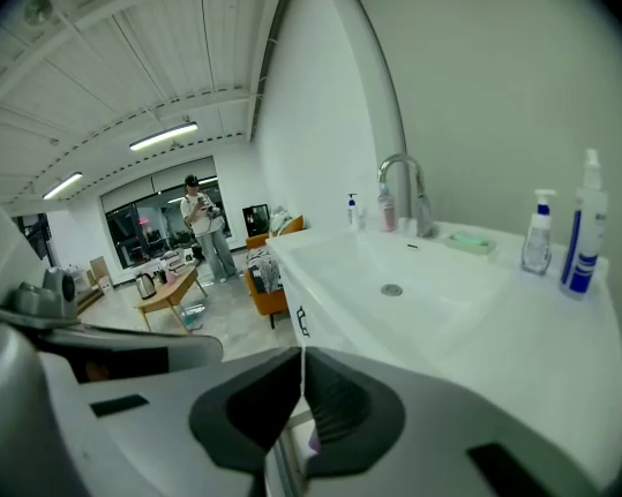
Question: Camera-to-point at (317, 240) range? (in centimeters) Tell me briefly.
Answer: 71 centimetres.

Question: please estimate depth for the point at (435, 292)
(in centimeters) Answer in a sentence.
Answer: It's 42 centimetres away.

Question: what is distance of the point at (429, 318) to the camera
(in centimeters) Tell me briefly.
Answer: About 35 centimetres.

